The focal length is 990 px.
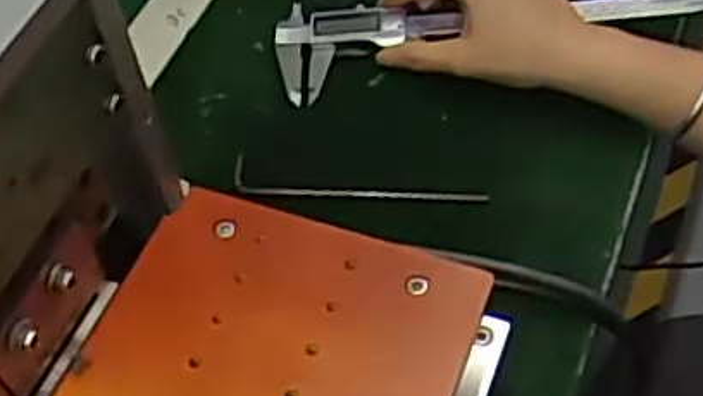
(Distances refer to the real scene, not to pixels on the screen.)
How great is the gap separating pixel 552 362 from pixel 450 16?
0.794 ft

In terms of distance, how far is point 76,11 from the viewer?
1.073 feet

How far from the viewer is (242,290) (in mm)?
395

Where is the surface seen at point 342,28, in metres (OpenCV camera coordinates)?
(-0.006, -0.107, 0.626)

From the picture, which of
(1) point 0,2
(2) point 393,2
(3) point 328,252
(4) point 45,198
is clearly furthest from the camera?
(2) point 393,2

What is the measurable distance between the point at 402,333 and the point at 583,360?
14.9 centimetres

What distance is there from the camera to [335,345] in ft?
1.251

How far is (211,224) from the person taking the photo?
415mm

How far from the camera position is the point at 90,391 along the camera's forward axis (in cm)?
37.0

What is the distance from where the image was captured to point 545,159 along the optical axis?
55.4cm

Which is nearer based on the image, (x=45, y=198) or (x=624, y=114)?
(x=45, y=198)

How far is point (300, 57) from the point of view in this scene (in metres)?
0.625

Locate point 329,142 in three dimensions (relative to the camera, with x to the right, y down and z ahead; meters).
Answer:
(-0.013, -0.033, 0.582)

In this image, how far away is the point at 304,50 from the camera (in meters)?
0.627

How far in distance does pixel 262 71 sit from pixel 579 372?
0.277 meters

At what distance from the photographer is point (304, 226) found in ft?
1.356

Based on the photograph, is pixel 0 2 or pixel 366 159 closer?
pixel 0 2

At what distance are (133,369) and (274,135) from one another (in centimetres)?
24.2

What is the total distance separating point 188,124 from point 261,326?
0.251 m

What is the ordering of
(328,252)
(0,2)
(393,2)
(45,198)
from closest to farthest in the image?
(0,2) < (45,198) < (328,252) < (393,2)

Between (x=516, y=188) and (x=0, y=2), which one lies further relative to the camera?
(x=516, y=188)

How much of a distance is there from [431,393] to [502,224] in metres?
0.190

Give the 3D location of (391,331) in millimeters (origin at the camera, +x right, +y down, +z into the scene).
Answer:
(16, 52, 384)
